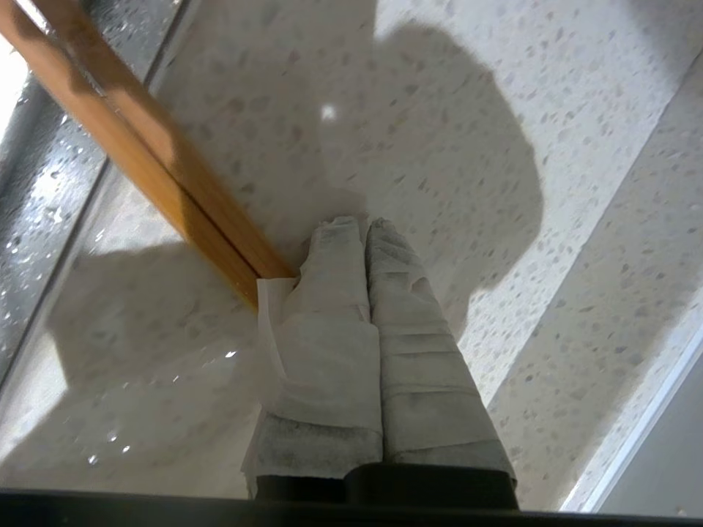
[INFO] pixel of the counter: column 465, row 146
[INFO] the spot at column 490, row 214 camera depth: 0.158 meters
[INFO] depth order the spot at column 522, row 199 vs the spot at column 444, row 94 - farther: the spot at column 522, row 199
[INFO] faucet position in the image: not in this picture
